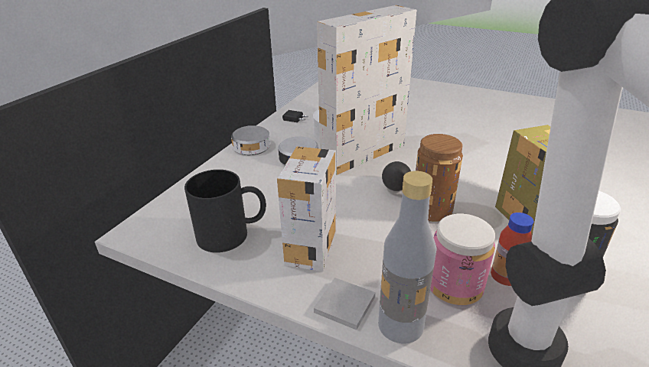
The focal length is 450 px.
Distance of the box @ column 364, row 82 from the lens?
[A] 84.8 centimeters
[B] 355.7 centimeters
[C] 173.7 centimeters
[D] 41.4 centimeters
A
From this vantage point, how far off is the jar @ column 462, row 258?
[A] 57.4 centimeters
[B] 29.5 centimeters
A
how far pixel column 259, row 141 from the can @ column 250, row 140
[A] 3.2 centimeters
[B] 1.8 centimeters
B
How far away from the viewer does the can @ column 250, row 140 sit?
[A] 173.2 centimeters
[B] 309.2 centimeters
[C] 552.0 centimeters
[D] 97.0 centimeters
D
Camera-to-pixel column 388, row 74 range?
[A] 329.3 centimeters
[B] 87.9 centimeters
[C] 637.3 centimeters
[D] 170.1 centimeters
B
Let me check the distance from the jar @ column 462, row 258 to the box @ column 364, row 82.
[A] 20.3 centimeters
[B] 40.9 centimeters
B
